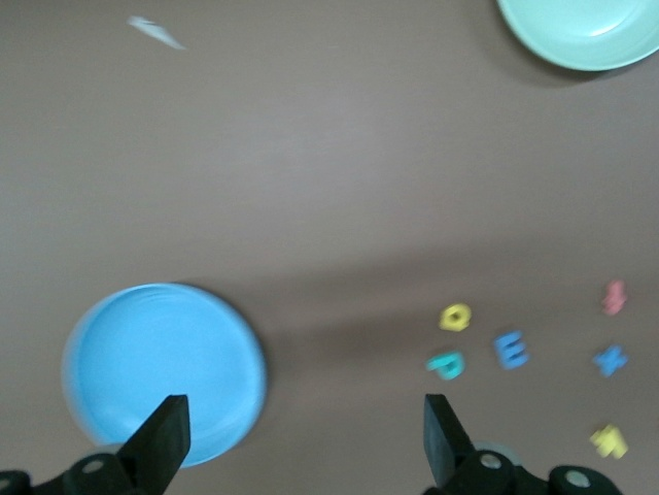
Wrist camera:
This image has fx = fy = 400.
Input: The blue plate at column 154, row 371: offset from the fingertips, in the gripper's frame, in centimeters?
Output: Left by 18.1 centimeters, down by 8.9 centimeters, forward by 25.4 centimeters
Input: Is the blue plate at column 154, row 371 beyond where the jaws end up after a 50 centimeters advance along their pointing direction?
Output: No
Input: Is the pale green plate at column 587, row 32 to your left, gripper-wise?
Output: No
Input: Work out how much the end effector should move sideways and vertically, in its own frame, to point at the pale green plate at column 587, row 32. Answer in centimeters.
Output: Right by 25.8 centimeters, up by 25.6 centimeters
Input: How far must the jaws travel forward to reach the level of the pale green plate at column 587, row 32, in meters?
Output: 0.246 meters
